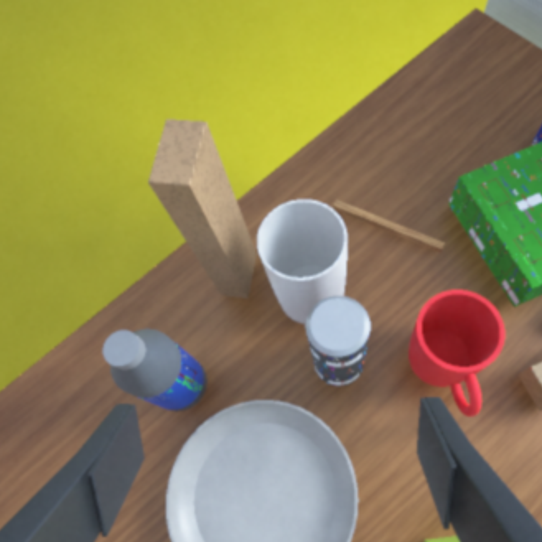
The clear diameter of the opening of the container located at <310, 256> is 0.076 m.
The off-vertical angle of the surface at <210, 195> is 0 deg.
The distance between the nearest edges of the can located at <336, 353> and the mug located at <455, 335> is 0.044 m.
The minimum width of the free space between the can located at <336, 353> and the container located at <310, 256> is 0.020 m.
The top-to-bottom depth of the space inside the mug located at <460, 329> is 0.092 m.
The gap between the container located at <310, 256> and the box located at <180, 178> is 0.032 m.
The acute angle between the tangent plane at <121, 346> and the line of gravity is 90 deg.
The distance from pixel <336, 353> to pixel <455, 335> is 0.189 m.
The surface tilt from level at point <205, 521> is 1 deg.
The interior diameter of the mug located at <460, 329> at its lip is 0.068 m.
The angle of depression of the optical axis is 64 deg.
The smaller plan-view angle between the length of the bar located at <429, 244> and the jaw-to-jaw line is 29 deg.
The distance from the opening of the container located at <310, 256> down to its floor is 0.130 m.
